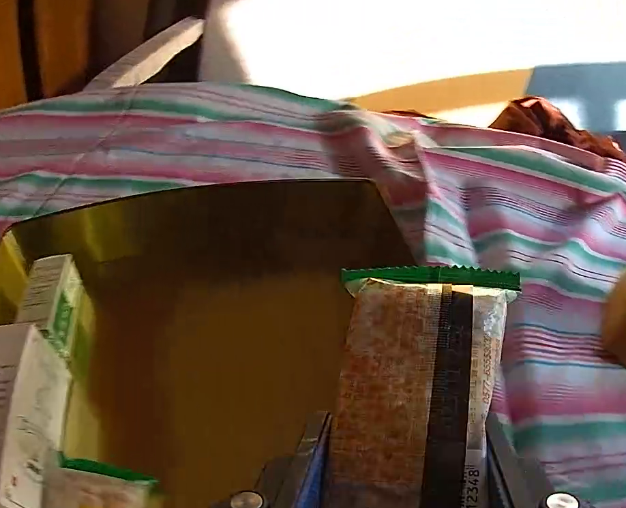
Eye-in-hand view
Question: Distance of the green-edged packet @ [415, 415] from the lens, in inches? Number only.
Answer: 3.7

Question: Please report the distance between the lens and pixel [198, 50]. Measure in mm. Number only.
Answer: 899

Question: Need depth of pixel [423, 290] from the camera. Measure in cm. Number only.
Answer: 11.6

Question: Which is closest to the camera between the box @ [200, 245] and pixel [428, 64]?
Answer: box @ [200, 245]

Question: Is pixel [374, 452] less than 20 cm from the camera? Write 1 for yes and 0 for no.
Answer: 1

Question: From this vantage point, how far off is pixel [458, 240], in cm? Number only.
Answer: 31.9

